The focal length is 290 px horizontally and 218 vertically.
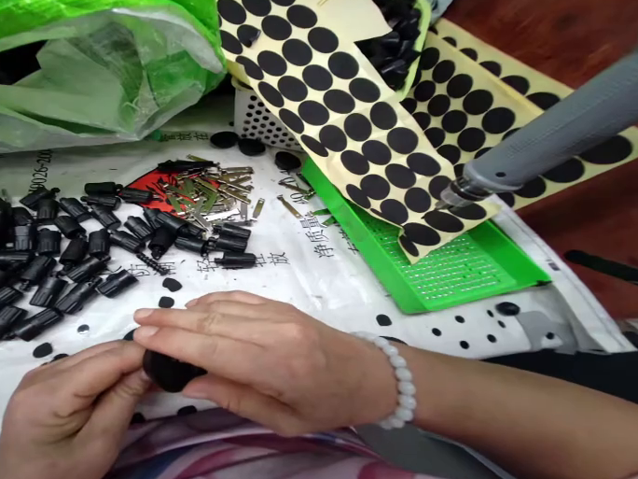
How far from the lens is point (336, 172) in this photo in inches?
12.68

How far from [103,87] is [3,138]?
0.12 meters

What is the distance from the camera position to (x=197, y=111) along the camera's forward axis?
0.39 meters

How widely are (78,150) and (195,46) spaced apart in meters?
0.23

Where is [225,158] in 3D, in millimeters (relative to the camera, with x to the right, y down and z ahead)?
(-119, -141, 355)

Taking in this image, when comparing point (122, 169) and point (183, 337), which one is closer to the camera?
point (183, 337)

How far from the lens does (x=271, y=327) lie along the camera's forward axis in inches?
5.97

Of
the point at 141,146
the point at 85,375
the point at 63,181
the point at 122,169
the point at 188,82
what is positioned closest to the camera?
the point at 85,375

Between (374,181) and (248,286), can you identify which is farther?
(374,181)

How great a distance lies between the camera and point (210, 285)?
0.25m

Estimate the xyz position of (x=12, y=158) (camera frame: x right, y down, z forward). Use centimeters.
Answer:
(-34.0, -12.1, 23.6)

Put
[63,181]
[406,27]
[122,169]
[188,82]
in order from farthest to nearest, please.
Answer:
[406,27], [122,169], [63,181], [188,82]

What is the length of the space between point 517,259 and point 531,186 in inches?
4.00

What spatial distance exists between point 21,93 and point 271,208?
0.30 meters

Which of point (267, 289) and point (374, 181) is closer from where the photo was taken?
point (267, 289)

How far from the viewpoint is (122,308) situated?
20.8cm

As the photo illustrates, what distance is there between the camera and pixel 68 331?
0.18 meters

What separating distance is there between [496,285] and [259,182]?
0.28 metres

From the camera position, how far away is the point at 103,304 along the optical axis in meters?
0.20

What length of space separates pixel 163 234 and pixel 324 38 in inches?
12.80

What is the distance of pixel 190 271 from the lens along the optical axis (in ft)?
0.83

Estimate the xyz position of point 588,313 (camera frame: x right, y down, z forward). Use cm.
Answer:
(22.8, 8.6, 35.6)

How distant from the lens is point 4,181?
0.727 ft
